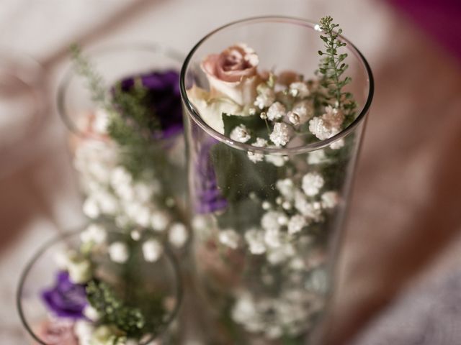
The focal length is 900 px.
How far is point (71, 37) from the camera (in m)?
0.69
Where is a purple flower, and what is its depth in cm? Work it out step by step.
Pixel: (207, 182)
Opposite edges: (205, 139), (209, 212)
Size in pixels = sqrt((209 - 205)^2 + (212 - 139)^2) = 73 px
Physical size: about 3.6 cm
Distance from the camera = focal length * physical size / size in pixels = 900 * 3.6 / 73 = 44.4 cm
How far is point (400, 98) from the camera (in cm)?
65.9
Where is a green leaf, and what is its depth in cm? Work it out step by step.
Pixel: (242, 174)
Opposite edges: (211, 157), (275, 192)
Size in pixels = sqrt((275 - 211)^2 + (192 - 157)^2) = 73 px
Physical size: about 3.4 cm
Distance from the camera = focal length * physical size / size in pixels = 900 * 3.4 / 73 = 41.9 cm
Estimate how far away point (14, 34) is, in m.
0.69
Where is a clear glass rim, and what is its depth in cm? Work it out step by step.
Pixel: (274, 149)
Opposite edges: (181, 85), (371, 100)
Size in pixels = sqrt((371 - 181)^2 + (100 - 85)^2) = 191 px
Physical size: about 8.7 cm
Distance from the camera = focal length * physical size / size in pixels = 900 * 8.7 / 191 = 41.0 cm
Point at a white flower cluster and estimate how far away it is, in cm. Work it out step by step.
Pixel: (122, 192)
Opposite edges: (75, 152), (184, 244)
Size in pixels = sqrt((184 - 75)^2 + (244 - 152)^2) = 143 px
Physical size: about 8.1 cm
Distance from the camera = focal length * physical size / size in pixels = 900 * 8.1 / 143 = 51.0 cm
